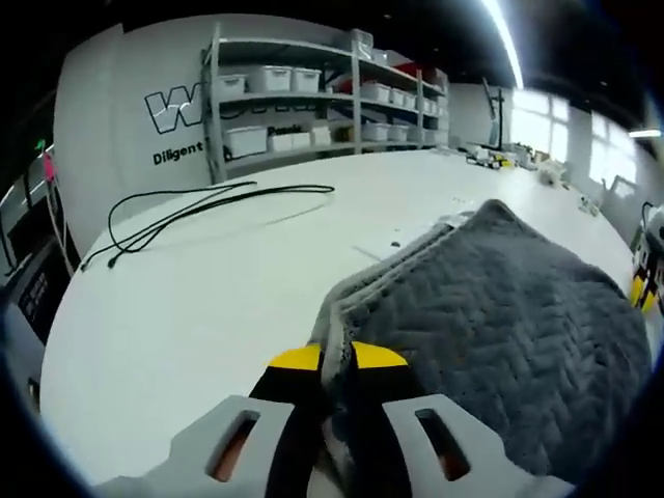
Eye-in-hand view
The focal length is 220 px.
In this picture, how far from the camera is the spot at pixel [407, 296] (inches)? 5.6 in
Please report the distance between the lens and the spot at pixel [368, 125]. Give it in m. 2.699 m
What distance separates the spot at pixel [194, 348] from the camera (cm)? 12.3 cm
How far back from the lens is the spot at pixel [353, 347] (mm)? 100 mm
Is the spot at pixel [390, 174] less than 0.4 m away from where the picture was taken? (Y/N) N
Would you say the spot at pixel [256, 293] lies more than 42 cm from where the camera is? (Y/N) N
